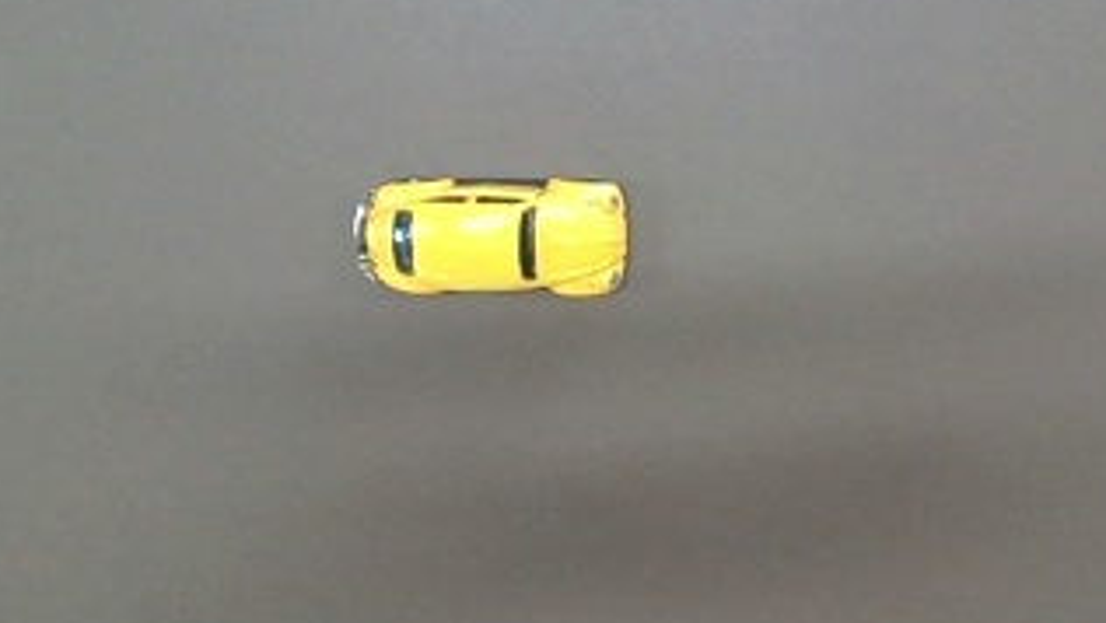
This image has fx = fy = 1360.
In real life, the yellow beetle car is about 0.11 m long.
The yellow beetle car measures 0.04 m across.
